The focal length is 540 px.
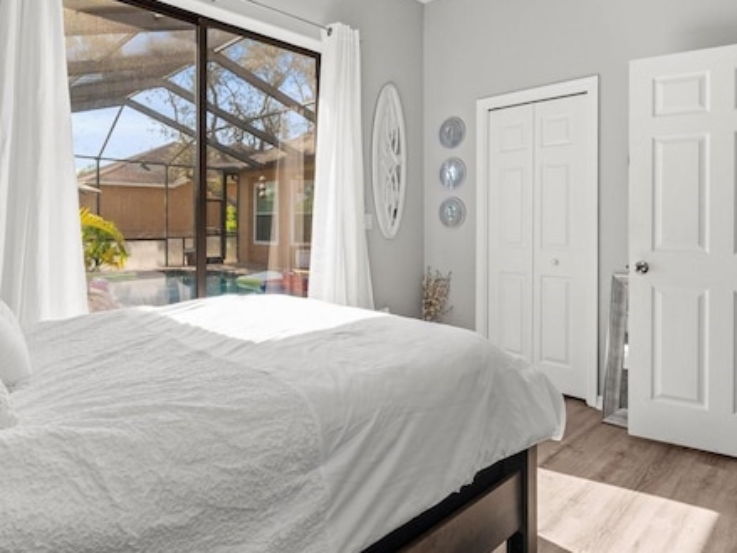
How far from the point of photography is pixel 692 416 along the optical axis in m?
2.82

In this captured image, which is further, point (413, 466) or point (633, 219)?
point (633, 219)

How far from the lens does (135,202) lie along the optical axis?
9.33ft

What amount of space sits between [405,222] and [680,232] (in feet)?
6.50

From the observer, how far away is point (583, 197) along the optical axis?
3463 millimetres

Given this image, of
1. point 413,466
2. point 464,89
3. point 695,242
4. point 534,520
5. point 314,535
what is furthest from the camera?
point 464,89

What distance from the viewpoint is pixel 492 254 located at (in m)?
4.00

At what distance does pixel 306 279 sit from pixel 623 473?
2.20 meters

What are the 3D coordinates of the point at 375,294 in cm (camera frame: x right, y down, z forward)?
(5, 13, 405)

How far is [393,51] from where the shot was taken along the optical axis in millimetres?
4038

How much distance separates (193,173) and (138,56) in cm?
66

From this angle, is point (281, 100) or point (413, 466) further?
point (281, 100)

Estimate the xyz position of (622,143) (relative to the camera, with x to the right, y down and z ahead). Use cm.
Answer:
(154, -81, 325)

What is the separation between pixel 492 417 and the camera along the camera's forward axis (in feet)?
5.31

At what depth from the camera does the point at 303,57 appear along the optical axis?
3.61 metres

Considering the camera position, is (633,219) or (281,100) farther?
(281,100)

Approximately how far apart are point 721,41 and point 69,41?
3.34m

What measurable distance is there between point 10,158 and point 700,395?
11.1ft

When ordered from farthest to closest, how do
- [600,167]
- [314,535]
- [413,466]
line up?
1. [600,167]
2. [413,466]
3. [314,535]

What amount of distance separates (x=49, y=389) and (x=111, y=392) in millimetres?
175

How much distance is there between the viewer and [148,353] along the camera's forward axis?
1519 mm

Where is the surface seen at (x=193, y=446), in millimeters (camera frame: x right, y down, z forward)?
(-317, 306, 1010)

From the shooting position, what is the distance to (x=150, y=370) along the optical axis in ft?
4.45
